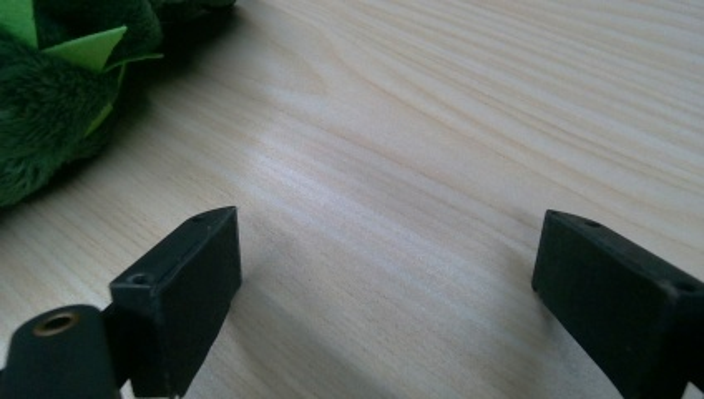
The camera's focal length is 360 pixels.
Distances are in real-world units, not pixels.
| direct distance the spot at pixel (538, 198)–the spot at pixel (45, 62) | 14.7 centimeters |
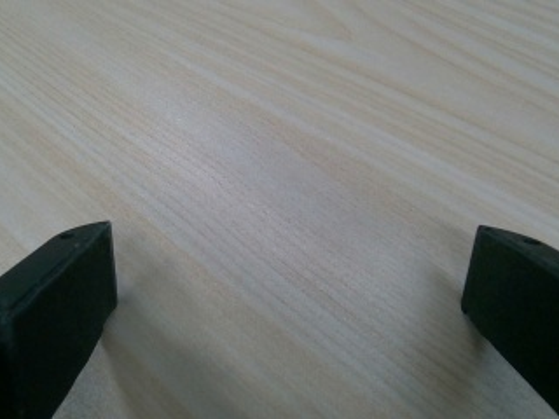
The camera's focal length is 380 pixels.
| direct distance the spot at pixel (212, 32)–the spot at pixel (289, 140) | 6.0 centimeters |
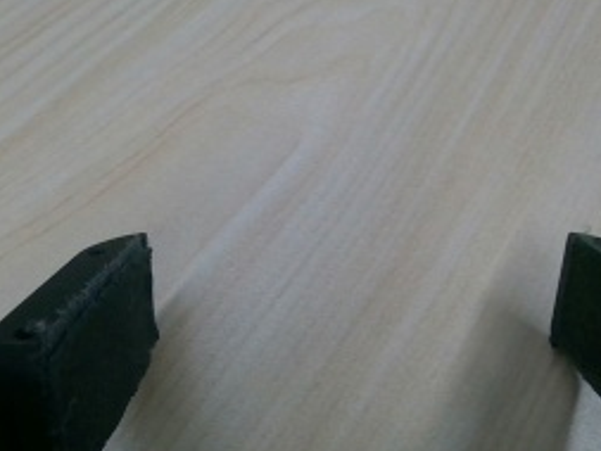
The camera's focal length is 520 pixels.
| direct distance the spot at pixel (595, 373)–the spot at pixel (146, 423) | 7.8 centimeters |
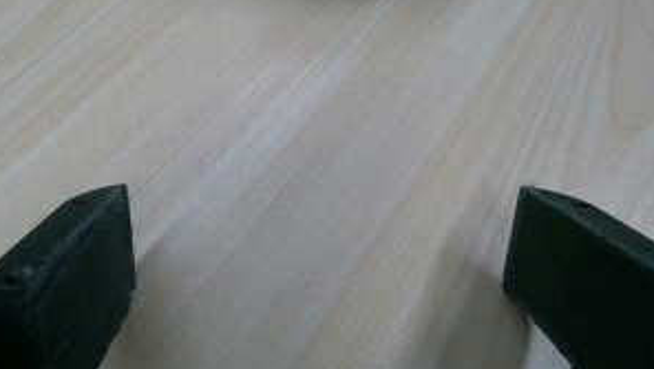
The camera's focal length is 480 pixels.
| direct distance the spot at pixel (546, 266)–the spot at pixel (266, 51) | 8.9 centimeters |
